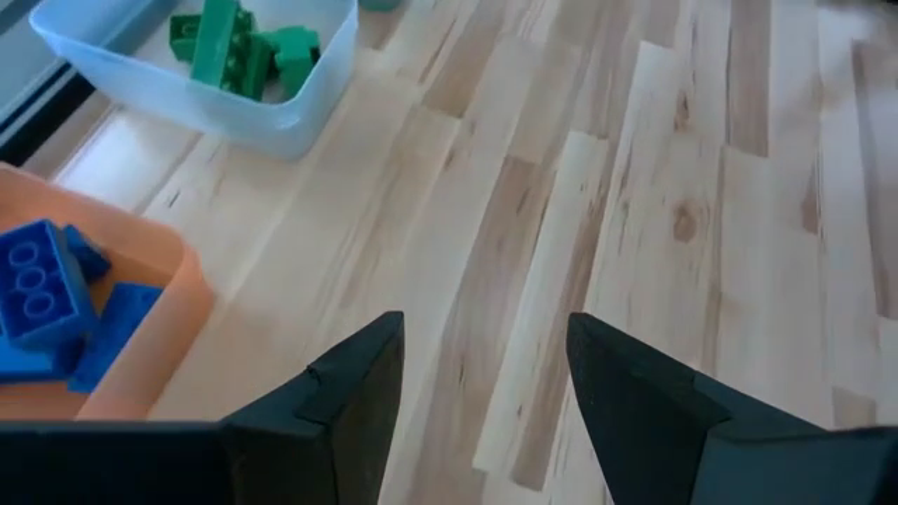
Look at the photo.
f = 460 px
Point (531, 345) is 0 mm above the tabletop.
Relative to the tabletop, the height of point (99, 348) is 23 mm.
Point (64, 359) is 22 mm above the tabletop.
